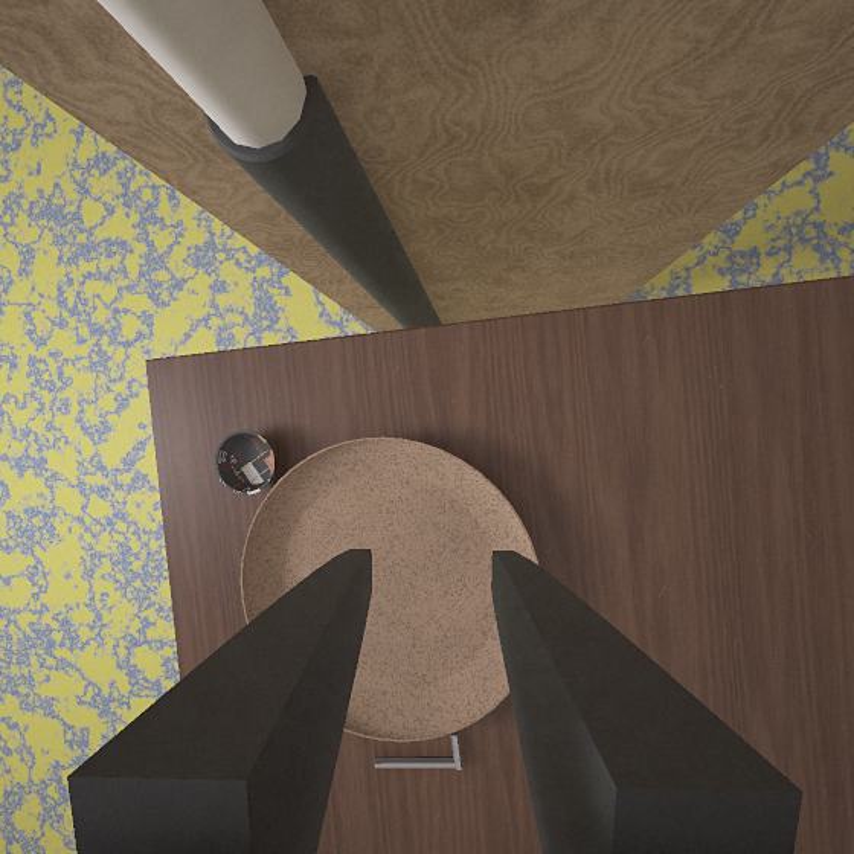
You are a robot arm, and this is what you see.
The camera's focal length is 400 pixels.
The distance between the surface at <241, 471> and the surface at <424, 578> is 6.6 inches.
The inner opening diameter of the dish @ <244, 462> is 1.8 inches.
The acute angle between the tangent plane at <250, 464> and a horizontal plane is 0°.
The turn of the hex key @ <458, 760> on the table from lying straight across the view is 8°.
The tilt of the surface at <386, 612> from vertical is 90°.
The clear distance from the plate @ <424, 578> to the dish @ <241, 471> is 0.3 inches.
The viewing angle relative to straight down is 9°.
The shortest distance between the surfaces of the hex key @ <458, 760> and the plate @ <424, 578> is 0.7 inches.
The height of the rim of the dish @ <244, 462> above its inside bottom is 0.4 inches.
